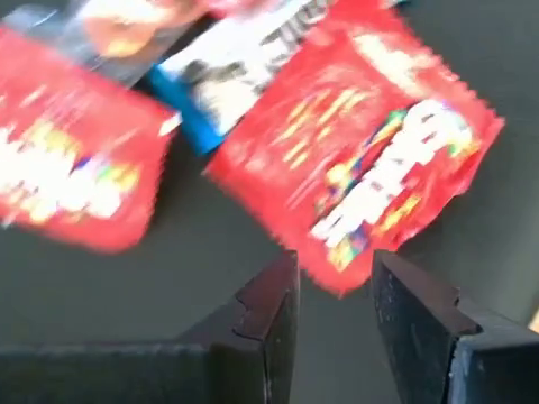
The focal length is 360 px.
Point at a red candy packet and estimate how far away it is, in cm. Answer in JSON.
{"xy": [349, 156], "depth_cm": 12.0}
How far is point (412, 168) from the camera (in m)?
0.12
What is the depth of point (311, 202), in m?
0.13
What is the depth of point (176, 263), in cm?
15.3
